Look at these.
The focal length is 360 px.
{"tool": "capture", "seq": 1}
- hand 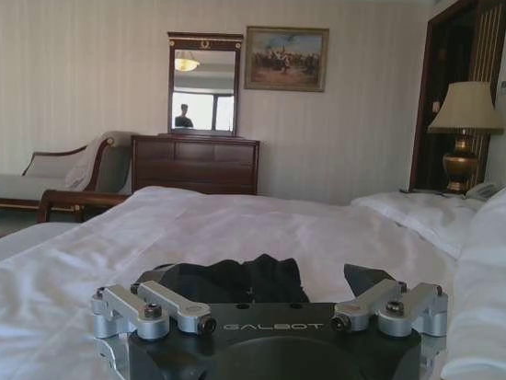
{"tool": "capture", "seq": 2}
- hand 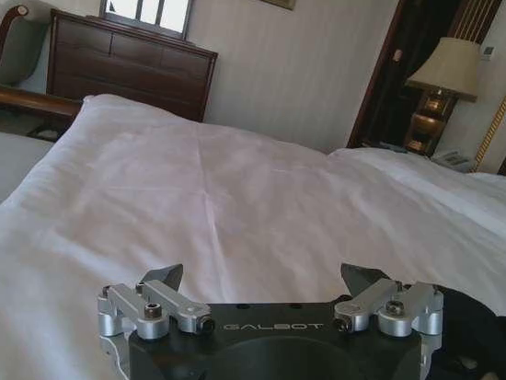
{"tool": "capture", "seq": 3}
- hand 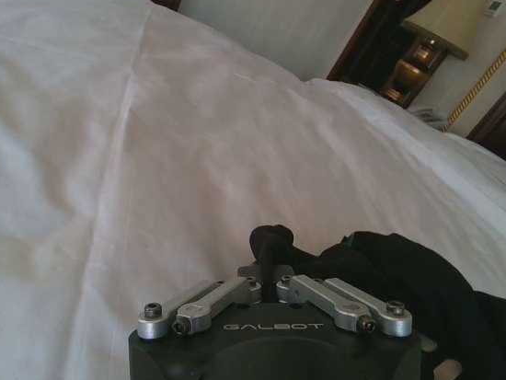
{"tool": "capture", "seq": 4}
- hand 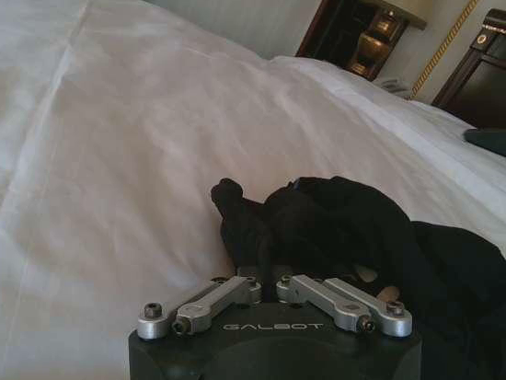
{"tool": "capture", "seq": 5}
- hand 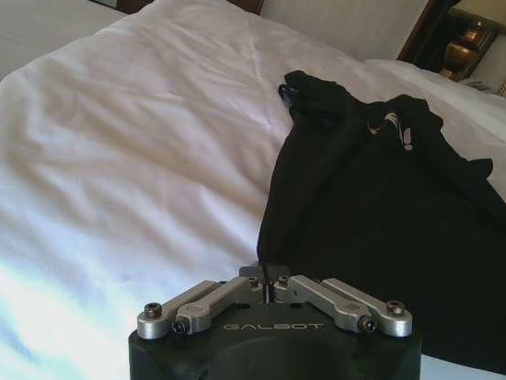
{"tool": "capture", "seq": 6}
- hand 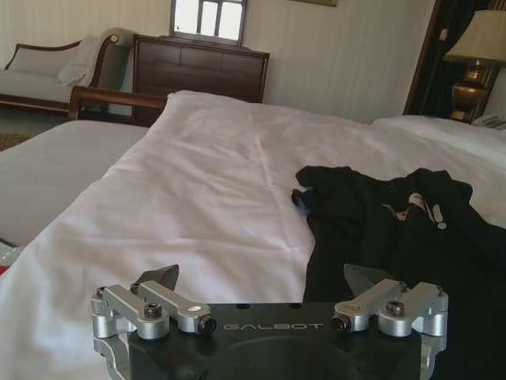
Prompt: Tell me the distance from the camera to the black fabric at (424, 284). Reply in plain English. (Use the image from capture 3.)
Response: Approximately 1.0 ft.

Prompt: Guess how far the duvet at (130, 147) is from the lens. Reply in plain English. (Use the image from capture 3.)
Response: 1.1 ft or so.

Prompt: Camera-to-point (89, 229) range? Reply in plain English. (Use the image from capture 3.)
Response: It's about 0.8 ft away.

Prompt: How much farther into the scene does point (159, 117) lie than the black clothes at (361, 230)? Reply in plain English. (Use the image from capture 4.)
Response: Just about 0.4 ft.

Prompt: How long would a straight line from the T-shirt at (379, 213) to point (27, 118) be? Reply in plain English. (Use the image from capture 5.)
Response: Roughly 1.2 ft in a straight line.

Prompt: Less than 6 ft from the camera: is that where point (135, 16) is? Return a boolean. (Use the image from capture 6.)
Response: False

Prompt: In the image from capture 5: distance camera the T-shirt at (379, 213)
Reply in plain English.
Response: Roughly 1.3 ft from the viewpoint.

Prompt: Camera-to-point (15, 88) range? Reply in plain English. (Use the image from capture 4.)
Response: It's 1.1 ft away.

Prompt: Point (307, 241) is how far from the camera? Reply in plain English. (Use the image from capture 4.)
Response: Somewhere near 0.9 ft.

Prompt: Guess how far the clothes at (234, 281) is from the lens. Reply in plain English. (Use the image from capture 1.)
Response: It's about 2.1 ft away.

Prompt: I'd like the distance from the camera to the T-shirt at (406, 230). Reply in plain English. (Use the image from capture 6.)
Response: Its depth is about 1.8 ft.

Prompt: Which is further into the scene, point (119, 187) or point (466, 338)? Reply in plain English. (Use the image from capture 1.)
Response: Point (119, 187), it's more distant.

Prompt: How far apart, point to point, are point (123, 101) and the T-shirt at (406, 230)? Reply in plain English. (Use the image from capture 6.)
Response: It's about 5.0 ft.

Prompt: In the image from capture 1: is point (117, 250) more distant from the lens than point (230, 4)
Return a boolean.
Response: False

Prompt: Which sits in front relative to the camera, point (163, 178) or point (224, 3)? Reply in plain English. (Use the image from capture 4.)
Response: Going with point (163, 178).

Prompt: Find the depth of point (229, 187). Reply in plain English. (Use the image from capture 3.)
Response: Estimated at 1.2 ft.

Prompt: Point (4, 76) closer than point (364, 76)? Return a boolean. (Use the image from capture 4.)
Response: True

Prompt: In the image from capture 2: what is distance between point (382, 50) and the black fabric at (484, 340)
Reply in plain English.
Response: Roughly 11.5 ft.

